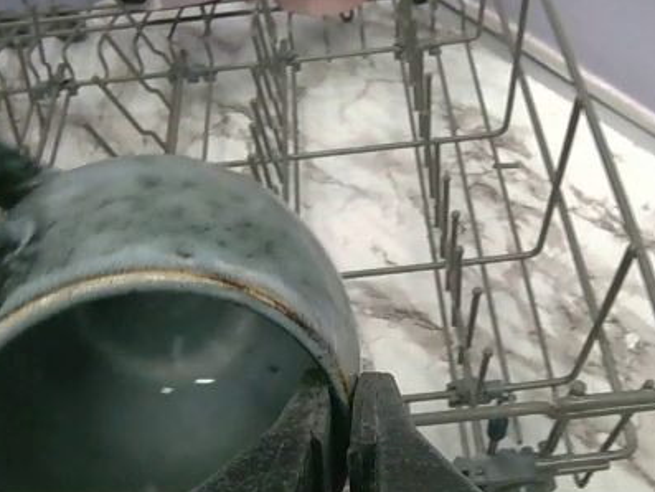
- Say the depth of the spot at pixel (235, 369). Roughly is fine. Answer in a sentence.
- The spot at pixel (235, 369) sits 182 millimeters from the camera.
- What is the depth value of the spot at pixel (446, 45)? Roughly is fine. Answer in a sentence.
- The spot at pixel (446, 45) lies at roughly 583 millimeters from the camera.
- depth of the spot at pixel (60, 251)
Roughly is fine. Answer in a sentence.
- The camera sees the spot at pixel (60, 251) at a depth of 126 millimeters.
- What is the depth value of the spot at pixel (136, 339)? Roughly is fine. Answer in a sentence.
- Along the camera's viewing axis, the spot at pixel (136, 339) is 180 millimeters out.
